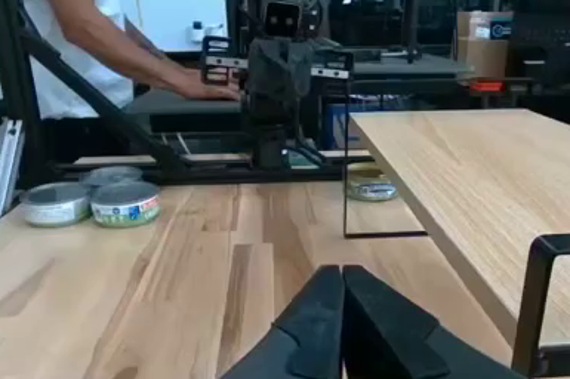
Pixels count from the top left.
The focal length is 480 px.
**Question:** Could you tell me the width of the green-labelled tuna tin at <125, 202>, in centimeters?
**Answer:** 8.1 cm

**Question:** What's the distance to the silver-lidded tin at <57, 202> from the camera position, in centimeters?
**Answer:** Around 60.4 cm.

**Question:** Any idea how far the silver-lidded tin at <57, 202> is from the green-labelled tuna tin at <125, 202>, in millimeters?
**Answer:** About 86 mm, straight-line.

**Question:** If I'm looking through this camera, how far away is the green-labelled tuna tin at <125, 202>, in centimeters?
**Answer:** Close to 60.7 cm.

